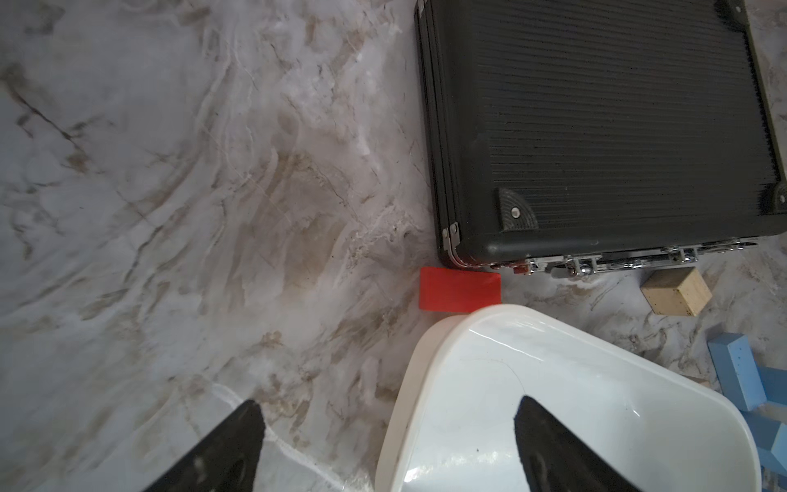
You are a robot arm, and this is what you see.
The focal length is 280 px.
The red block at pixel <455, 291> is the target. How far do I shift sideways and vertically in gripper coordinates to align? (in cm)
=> 4.8 cm right, 2.5 cm down
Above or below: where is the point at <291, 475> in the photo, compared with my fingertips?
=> below
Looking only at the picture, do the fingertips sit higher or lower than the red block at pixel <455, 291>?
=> lower
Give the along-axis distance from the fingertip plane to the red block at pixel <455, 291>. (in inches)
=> 4.1 in
